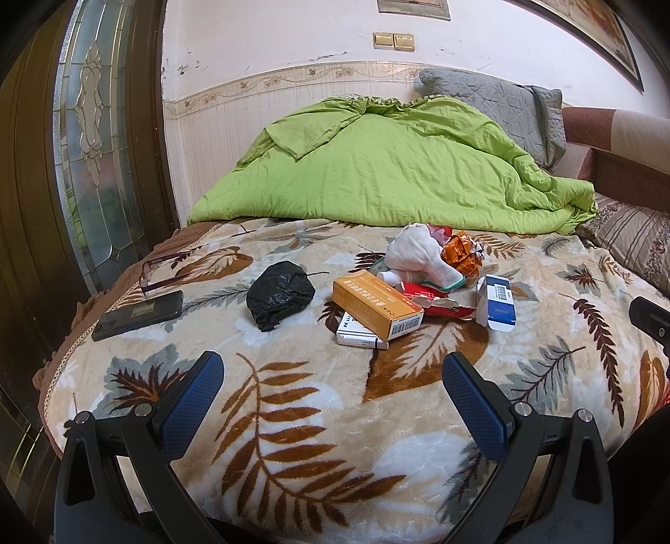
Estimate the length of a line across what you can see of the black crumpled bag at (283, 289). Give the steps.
Physical size ≈ 7.9 cm
Endpoints: (250, 311), (307, 274)
Size in the image = √((307 - 250)² + (311 - 274)²) = 68 px
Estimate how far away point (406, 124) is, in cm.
77.1
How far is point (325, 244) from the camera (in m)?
0.437
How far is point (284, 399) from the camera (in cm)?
19.2
